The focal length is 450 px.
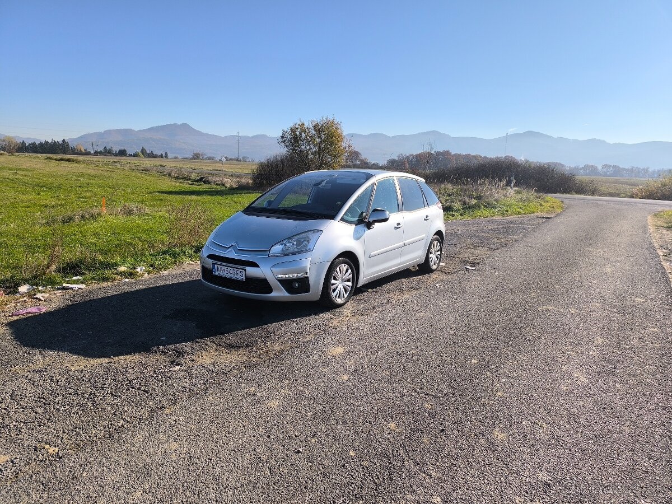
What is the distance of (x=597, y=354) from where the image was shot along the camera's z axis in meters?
4.63

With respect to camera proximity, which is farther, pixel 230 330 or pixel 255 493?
pixel 230 330

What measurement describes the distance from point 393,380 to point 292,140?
103 ft

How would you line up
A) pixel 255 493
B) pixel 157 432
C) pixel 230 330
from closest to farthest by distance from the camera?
pixel 255 493 < pixel 157 432 < pixel 230 330

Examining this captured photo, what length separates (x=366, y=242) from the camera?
20.0ft

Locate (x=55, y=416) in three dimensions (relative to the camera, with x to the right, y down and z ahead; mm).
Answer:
(-1967, 1155, 3174)

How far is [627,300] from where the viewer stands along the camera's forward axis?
21.8ft

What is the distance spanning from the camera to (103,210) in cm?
1434

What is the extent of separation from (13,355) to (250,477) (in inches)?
112

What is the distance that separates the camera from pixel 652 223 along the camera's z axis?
18000 millimetres

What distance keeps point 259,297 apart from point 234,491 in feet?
9.53

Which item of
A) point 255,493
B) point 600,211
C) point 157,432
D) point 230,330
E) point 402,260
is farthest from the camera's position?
point 600,211

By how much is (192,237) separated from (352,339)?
234 inches

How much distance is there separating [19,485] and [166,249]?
6748 mm

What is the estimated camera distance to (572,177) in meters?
51.1

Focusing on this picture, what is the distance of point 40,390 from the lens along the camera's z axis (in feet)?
11.5

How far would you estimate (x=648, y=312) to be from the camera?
20.0 ft

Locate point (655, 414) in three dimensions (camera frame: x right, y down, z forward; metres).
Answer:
(2.48, 1.26, 3.51)

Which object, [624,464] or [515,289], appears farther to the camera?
[515,289]

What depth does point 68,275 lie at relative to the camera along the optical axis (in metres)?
6.98

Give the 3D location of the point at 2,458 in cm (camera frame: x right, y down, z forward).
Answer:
(-200, 124, 272)

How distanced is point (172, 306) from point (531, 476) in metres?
4.41
